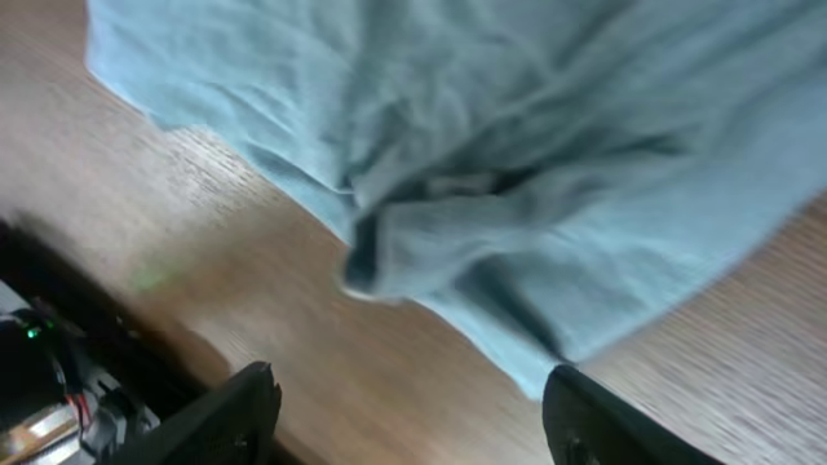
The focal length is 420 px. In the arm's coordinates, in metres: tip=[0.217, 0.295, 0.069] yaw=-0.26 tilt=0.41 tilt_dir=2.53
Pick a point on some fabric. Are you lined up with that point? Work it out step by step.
Fabric: pixel (549, 153)
Where the gripper would land: (478, 279)
Gap right in the picture ≈ 0.021 m
Gap up in the picture ≈ 0.047 m
Picture right, in the arm's axes = (cos(yaw), sin(yaw)) = (cos(-0.26), sin(-0.26)) = (0.966, -0.257)
Picture up, in the arm's axes = (-sin(yaw), cos(yaw)) = (0.257, 0.966)
Move = gap right * picture right + gap up * picture up = 0.021 * (0.966, -0.257) + 0.047 * (0.257, 0.966) = (0.032, 0.040) m
New position = tip + move = (0.217, 0.295) + (0.032, 0.040) = (0.249, 0.335) m
Length of the move = sqrt(0.032^2 + 0.040^2) = 0.051 m
Lined up (within 0.02 m)? 0.051 >= 0.02, so no
